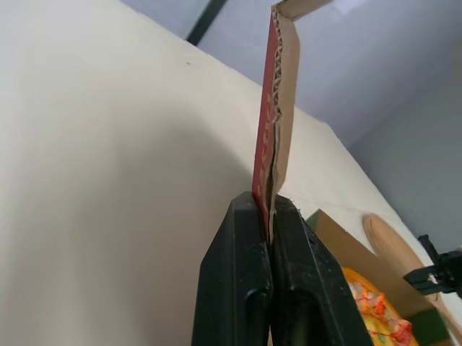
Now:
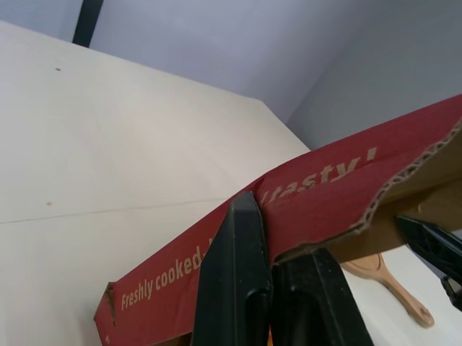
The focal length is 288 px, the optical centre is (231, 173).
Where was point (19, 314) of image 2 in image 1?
[191, 232]
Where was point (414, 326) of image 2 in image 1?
out of view
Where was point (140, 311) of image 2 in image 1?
hidden
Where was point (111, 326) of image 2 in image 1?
hidden
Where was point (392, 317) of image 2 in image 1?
out of view
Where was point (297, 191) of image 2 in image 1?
on the gripper
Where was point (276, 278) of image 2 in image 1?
on the gripper
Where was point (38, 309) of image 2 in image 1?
[201, 234]
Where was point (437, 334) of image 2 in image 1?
out of view
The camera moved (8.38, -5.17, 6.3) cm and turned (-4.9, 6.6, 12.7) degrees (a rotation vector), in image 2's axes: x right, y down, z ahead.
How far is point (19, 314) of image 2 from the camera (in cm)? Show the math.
In image 1: (191, 232)
Lens distortion: small
Without the rotation = (191, 232) rotated by (4.9, -6.6, -12.7) degrees = (169, 219)
Disparity in x = 169 − 19 = 150 px
Pixels from centre = 169 − 231 = -62 px
Depth = (focal length × move right − pixels from centre × move ahead) ÷ disparity = (288 × 8.38 − (-62) × 6.3) ÷ 150 = (2413.44 − (-390.6)) ÷ 150 = 2804.04 ÷ 150 = 18.7 cm
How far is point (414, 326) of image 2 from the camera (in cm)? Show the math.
In image 1: out of view, so can't triangulate
Depth ≈ 42.1 cm
